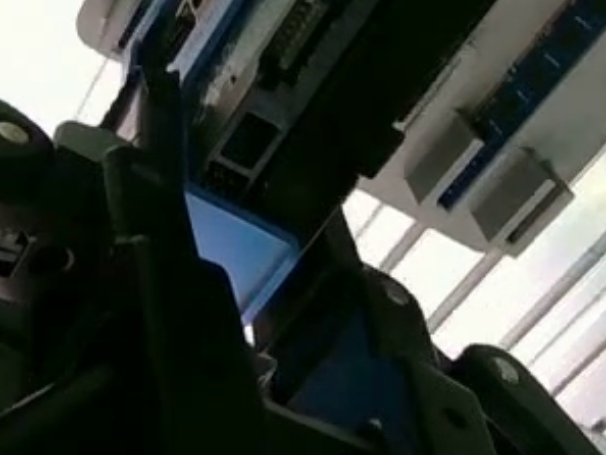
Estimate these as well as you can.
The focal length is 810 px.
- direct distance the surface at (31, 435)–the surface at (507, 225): 28.9 centimetres
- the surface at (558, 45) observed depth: 31.1 centimetres
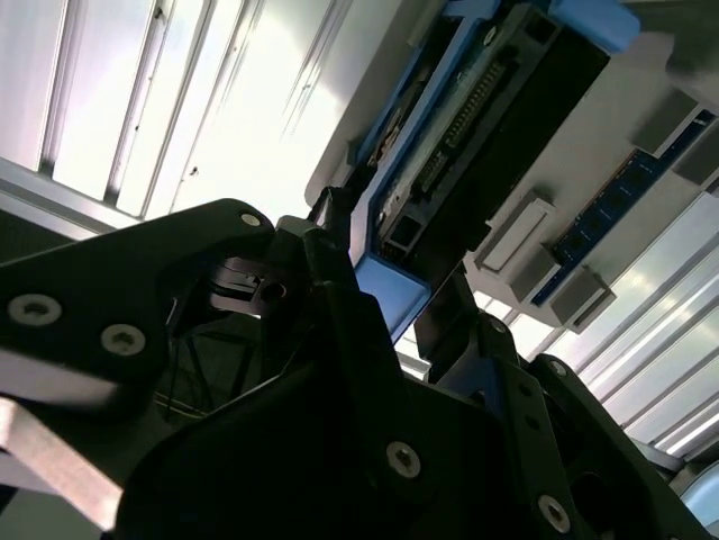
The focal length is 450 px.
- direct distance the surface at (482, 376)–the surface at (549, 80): 6.8 centimetres
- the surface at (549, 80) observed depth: 9.9 centimetres
